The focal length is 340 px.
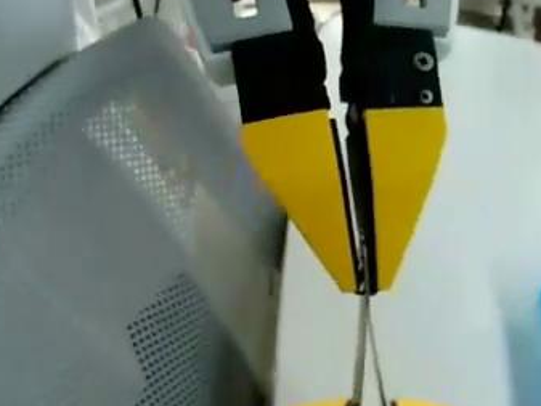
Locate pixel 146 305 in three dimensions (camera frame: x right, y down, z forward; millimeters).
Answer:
(-75, 56, 184)

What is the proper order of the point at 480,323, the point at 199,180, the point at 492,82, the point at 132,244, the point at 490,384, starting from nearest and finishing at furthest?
the point at 490,384
the point at 480,323
the point at 132,244
the point at 199,180
the point at 492,82

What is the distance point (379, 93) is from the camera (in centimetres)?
8.1

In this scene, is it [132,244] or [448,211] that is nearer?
[132,244]

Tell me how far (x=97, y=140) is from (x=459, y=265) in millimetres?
229

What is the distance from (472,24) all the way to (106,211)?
2731 mm

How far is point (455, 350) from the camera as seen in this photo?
5.88 inches

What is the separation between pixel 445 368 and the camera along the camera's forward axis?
0.144m

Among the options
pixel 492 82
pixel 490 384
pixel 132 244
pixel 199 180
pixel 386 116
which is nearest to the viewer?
pixel 386 116

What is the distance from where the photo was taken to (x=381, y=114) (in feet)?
0.264

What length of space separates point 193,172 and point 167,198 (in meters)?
0.023

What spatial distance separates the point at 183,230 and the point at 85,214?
0.222ft

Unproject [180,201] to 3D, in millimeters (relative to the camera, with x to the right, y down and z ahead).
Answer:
(-58, -2, 212)

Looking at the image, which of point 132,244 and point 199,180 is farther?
point 199,180

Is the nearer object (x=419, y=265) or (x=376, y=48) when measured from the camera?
(x=376, y=48)

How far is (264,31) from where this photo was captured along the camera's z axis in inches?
3.25

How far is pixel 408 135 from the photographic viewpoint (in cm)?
7.9

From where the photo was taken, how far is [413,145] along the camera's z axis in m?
0.078

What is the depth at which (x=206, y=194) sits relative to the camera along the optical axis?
0.220 m

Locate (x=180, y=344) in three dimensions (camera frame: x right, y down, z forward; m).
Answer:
(-0.057, 0.079, 0.183)

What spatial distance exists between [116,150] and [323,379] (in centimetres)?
16.7

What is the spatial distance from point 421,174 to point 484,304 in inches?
5.45

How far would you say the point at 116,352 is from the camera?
158 mm
